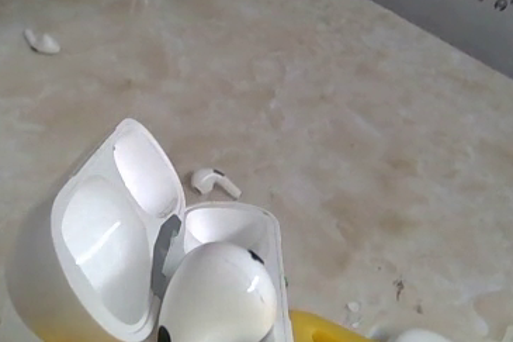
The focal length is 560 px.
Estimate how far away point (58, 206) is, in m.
0.069
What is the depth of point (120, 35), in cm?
45.6
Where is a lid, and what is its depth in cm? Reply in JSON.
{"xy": [85, 265], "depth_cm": 7.0}
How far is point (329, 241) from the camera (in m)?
0.344
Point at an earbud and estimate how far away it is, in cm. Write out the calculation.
Location: (219, 301)
Edge pixels: (163, 298), (273, 326)
Apparent span = √((273 − 163)² + (326 − 298)²) = 114 px
True span ≈ 1.5 cm
Distance = focal length × true span / apparent span = 560 × 1.5 / 114 = 7.4 cm
